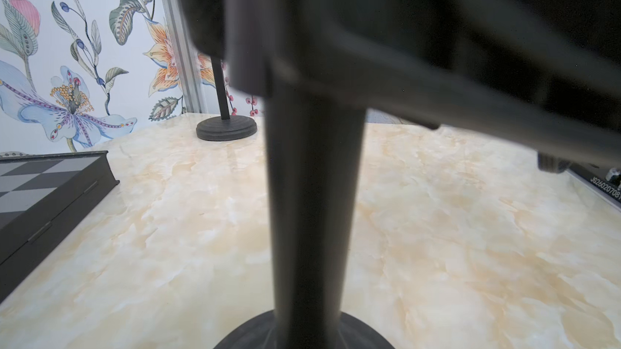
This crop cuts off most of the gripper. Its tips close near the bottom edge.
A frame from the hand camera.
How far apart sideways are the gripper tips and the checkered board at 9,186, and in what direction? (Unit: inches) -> It's 10.4 in left.
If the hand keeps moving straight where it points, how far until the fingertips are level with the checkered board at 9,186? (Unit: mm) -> About 141 mm.
